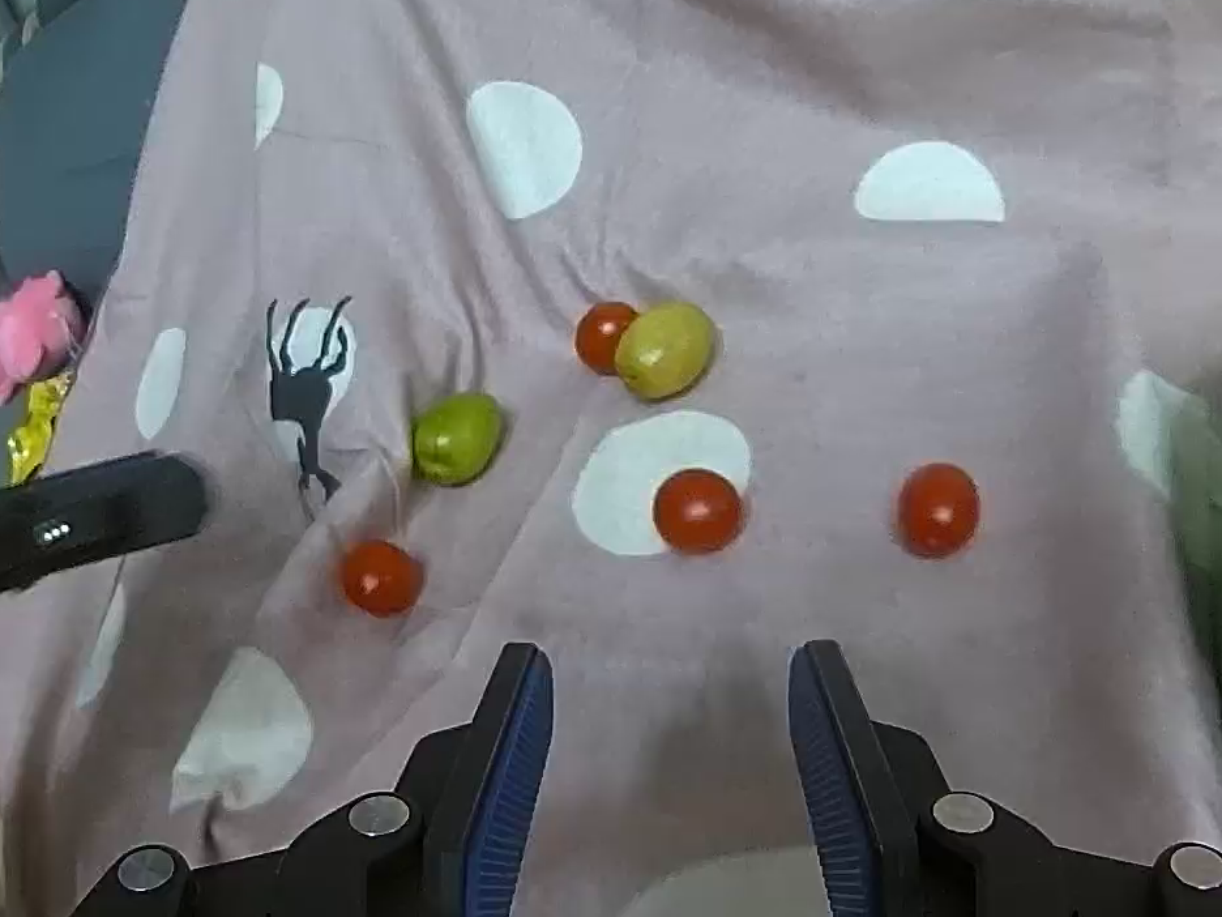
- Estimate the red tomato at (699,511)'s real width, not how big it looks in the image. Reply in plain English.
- The red tomato at (699,511) has a width of 28 mm.
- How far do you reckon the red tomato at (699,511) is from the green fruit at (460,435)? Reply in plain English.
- A straight line from the red tomato at (699,511) to the green fruit at (460,435) would be 116 mm long.
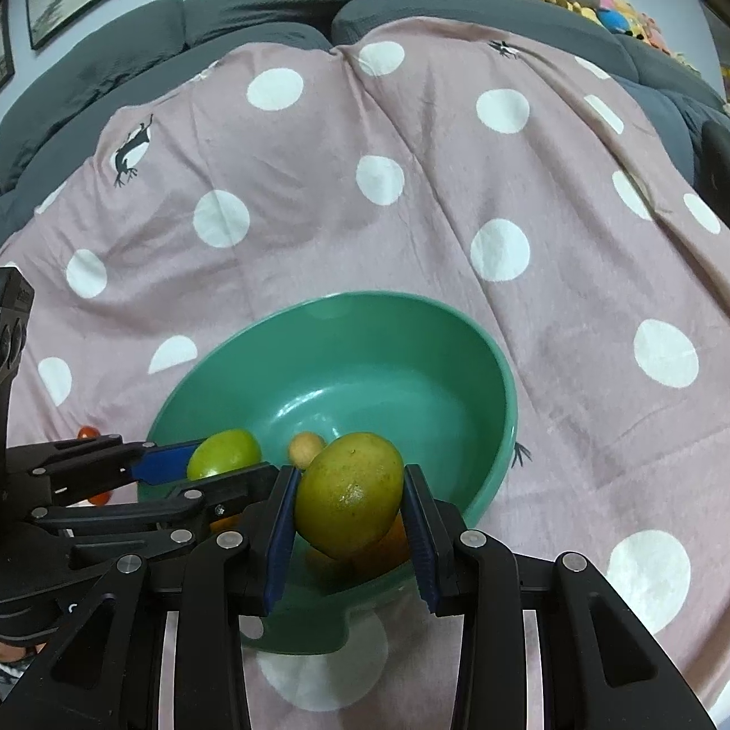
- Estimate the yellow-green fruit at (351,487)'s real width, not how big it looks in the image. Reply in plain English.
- The yellow-green fruit at (351,487) has a width of 32 mm.
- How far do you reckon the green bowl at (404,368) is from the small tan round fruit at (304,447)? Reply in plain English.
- A straight line from the green bowl at (404,368) to the small tan round fruit at (304,447) would be 91 mm long.
